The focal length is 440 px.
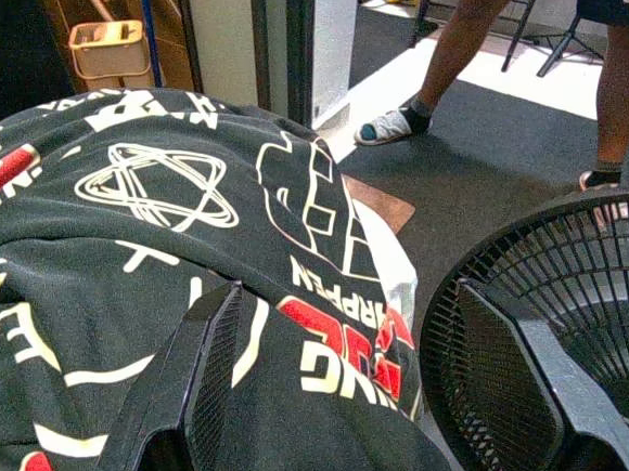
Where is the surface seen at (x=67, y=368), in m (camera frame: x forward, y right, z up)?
(0.126, -0.072, -0.039)

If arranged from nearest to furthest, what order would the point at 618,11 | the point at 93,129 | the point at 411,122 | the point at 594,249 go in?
the point at 93,129
the point at 594,249
the point at 618,11
the point at 411,122

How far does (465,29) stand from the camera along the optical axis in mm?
1026

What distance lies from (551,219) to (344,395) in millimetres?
202

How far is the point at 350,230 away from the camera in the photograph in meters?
0.27

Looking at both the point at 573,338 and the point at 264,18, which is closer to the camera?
the point at 573,338

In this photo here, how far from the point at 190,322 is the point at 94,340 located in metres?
0.06

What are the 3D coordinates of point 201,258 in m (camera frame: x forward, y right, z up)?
(0.167, -0.043, -0.009)

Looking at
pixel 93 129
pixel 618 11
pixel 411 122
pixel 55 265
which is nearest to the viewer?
pixel 55 265

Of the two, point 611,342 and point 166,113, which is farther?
point 611,342

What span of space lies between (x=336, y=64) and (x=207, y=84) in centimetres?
32.9

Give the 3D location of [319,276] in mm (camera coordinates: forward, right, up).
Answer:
(224, 2, -21)

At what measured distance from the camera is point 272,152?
9.78 inches

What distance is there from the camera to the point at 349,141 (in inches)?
47.58

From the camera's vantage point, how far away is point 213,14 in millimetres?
972

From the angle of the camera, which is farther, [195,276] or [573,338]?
[573,338]

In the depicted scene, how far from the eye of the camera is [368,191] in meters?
1.06

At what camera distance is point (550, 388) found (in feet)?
0.24

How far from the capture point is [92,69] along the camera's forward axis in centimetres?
108.6

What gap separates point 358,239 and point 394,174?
2.865 ft

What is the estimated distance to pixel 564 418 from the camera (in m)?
0.07

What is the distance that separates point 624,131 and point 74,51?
127.0cm

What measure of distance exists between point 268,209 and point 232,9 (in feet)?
2.85
